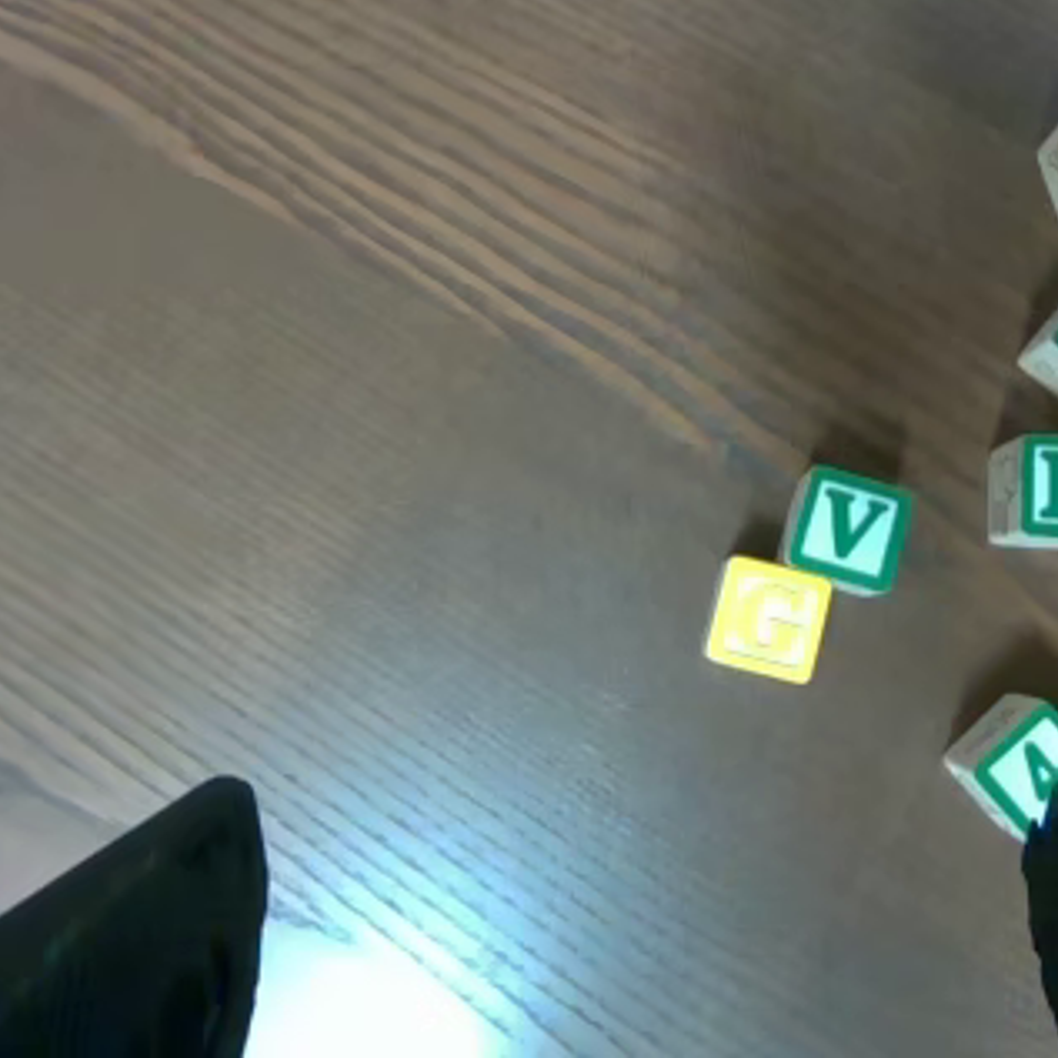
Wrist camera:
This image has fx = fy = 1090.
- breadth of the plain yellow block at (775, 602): 0.03 m
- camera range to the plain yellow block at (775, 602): 0.30 m
